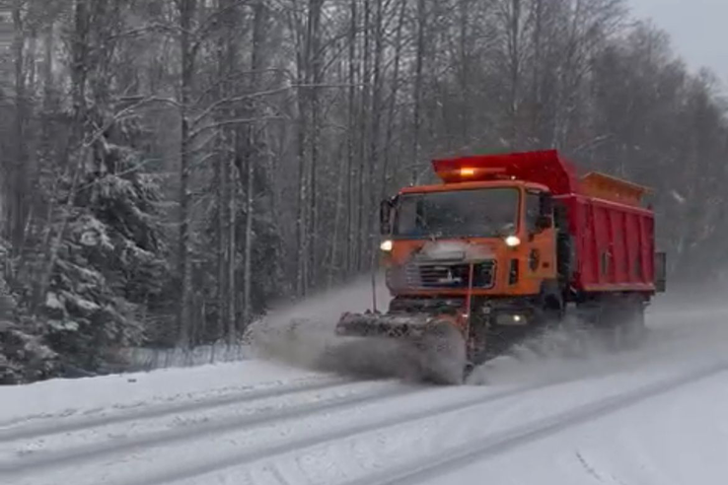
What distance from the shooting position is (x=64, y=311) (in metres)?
22.4

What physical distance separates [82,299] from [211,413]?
550 inches

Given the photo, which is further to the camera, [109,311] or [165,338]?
[165,338]

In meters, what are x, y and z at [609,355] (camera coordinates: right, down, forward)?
(4.28, 1.97, 17.45)

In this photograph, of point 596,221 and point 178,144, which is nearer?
point 596,221

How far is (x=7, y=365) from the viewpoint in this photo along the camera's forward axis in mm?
18172

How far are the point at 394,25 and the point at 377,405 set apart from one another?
24.0 m

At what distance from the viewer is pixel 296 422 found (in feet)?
30.6

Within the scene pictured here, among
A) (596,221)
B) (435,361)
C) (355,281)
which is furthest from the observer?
(355,281)

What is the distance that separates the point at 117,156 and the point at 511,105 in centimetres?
1558

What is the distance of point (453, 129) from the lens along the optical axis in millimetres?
36688

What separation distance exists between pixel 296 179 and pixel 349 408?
106ft

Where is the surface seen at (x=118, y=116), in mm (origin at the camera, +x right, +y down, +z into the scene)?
(-4909, -2519, 20031)

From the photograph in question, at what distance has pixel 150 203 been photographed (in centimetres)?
2692

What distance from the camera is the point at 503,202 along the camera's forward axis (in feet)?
45.8

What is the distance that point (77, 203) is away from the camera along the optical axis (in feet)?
79.6

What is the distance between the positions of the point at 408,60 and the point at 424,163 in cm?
366

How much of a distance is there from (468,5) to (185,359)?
849 inches

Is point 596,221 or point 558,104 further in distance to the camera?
point 558,104

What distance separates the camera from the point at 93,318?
23.0m

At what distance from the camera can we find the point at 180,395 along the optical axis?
422 inches

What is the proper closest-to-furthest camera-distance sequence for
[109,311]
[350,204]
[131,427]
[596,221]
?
1. [131,427]
2. [596,221]
3. [109,311]
4. [350,204]

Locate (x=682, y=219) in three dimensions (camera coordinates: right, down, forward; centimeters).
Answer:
(1744, -127, 5484)
